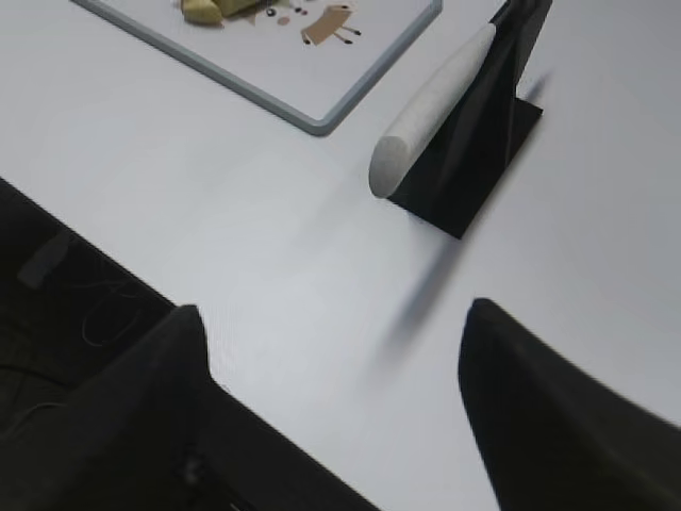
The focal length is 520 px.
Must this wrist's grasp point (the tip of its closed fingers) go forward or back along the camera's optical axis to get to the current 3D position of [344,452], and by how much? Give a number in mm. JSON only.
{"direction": "forward", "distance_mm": 194}

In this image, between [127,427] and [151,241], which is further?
[151,241]

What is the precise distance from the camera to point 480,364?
0.356 feet

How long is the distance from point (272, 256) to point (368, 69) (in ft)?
0.655

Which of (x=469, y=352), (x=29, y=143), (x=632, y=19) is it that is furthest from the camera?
(x=632, y=19)

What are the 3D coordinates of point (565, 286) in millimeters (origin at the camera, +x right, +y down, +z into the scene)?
(159, 36, 373)

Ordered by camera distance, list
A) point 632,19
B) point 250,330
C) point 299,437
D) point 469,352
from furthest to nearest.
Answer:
point 632,19 > point 250,330 > point 299,437 > point 469,352

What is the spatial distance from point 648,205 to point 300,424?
12.25 inches

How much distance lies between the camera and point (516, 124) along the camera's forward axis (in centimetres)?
44.3

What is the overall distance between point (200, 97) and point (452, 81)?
0.255m

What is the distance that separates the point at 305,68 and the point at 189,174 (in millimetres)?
145

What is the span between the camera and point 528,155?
0.431 m

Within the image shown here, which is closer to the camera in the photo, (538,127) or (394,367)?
(394,367)

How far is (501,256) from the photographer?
1.260ft

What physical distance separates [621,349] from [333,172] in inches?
9.47

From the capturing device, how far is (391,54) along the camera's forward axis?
0.479m

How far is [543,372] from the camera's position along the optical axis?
0.087 meters

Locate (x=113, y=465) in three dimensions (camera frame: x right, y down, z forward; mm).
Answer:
(-31, 31, 72)

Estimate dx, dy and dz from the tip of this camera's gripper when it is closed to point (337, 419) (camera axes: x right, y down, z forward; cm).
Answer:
(-0.1, 8.8, 20.3)

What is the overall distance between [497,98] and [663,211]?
0.164 metres

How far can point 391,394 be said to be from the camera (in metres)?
0.332

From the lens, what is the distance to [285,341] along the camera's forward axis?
1.141ft

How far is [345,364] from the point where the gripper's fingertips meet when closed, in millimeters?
228

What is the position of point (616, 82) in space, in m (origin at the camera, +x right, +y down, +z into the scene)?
(0.248, -0.139, 0.477)

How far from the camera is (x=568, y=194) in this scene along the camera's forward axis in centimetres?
41.4

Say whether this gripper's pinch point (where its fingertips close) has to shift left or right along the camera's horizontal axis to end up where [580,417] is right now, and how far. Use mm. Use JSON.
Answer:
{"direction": "right", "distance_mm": 35}

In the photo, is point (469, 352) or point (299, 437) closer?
point (469, 352)
